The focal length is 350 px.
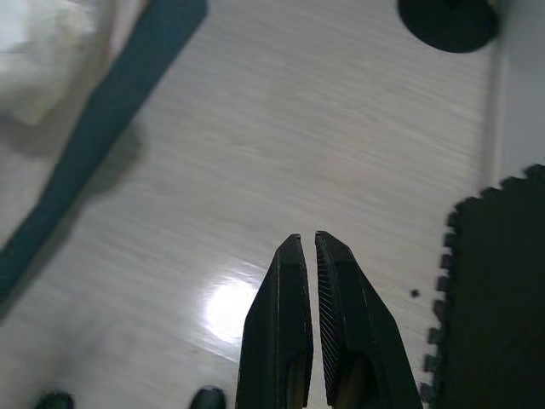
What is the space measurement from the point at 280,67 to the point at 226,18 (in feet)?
0.673

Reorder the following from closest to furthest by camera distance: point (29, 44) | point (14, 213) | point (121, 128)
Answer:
point (29, 44)
point (14, 213)
point (121, 128)

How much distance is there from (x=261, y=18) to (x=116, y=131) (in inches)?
19.73

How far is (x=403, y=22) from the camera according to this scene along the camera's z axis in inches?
39.93

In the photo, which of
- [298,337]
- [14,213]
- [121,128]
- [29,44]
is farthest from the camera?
[121,128]

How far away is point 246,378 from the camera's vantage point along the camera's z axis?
61mm

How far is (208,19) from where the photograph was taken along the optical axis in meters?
0.923

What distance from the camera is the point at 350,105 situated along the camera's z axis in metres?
0.903

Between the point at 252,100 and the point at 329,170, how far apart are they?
263mm

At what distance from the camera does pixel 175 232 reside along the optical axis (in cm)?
74.8

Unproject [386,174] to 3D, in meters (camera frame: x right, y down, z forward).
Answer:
(0.282, -0.061, 0.855)

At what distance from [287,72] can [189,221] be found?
466 millimetres

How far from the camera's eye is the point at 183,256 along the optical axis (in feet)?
2.393

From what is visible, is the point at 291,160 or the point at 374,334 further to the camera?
the point at 291,160

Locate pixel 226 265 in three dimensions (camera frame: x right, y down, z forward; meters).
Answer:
(-0.096, 0.141, 0.735)

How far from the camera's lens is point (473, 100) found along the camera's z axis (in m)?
0.960

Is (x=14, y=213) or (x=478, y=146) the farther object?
(x=478, y=146)

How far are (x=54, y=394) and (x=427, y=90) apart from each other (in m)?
1.091

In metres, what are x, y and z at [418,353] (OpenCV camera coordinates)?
(0.309, 0.326, 0.726)

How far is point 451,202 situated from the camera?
0.852 meters

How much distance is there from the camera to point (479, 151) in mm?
911

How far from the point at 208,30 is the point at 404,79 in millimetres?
549

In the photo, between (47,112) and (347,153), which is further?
(347,153)
